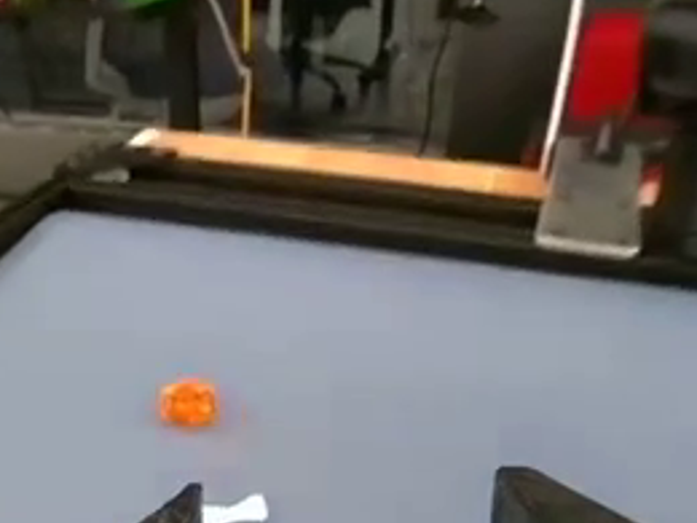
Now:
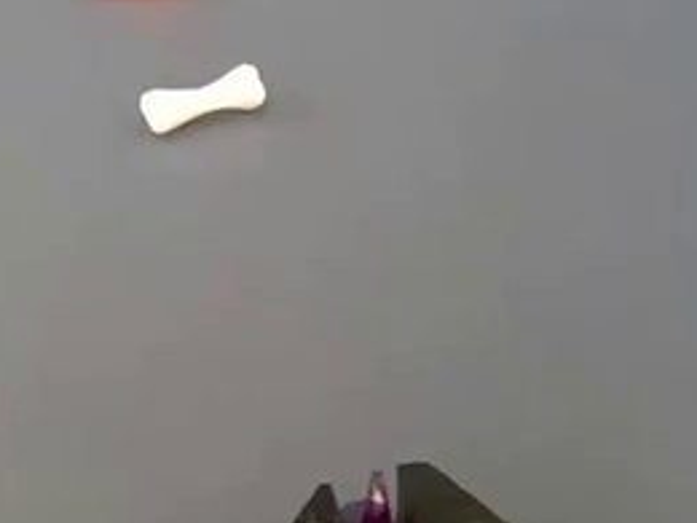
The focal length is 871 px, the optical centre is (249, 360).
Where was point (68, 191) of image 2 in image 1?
out of view
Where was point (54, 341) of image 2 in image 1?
out of view
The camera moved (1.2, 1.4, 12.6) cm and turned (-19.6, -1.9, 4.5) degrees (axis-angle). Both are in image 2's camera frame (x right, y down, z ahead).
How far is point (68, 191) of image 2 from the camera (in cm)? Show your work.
Same point in image 1: out of view, so can't triangulate
Depth: about 16.7 cm
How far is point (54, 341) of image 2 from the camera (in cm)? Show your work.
Same point in image 1: out of view, so can't triangulate
Depth: about 14.3 cm
